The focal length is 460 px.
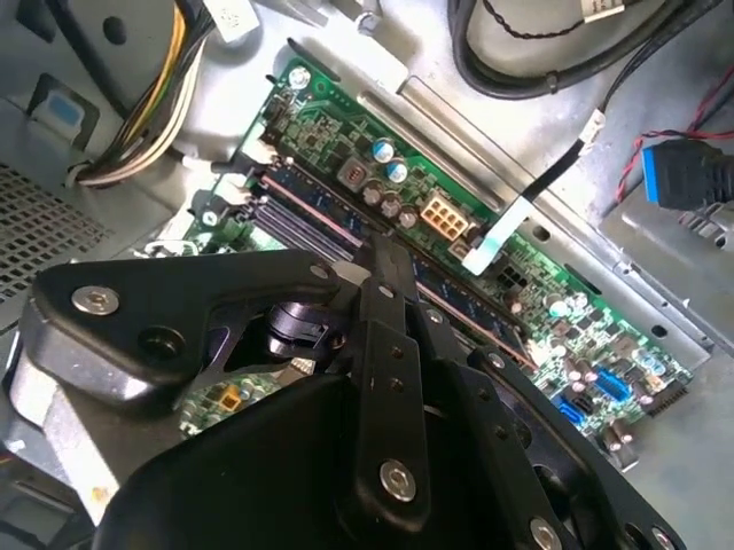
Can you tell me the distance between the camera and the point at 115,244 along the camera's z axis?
0.171 m

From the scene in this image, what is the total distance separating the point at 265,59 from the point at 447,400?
15.7 cm

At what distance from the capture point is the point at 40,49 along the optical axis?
0.609 ft

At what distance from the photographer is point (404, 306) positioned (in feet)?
0.388

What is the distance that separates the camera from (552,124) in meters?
0.193

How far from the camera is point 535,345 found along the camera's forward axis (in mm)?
205

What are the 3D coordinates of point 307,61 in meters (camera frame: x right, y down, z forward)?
(-0.023, -0.083, 0.175)

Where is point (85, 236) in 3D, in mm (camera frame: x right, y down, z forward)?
(-103, -14, 165)

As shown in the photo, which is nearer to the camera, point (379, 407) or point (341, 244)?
point (379, 407)

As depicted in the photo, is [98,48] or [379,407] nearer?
[379,407]

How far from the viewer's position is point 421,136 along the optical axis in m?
0.192

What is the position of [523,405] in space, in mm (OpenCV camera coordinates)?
(36, 30, 104)

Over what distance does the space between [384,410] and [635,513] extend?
0.167 feet

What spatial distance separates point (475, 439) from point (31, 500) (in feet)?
0.793

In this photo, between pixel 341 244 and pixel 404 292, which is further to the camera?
pixel 341 244

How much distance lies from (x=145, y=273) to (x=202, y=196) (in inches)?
5.17

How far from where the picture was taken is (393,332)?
0.099 m

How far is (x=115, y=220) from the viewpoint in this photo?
0.595 feet

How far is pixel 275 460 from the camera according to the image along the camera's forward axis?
0.215 ft

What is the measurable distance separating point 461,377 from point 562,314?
0.435 feet

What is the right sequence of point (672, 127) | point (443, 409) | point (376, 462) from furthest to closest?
point (672, 127) → point (443, 409) → point (376, 462)

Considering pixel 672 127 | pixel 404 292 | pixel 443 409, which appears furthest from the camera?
pixel 672 127

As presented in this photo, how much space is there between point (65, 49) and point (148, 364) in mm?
185
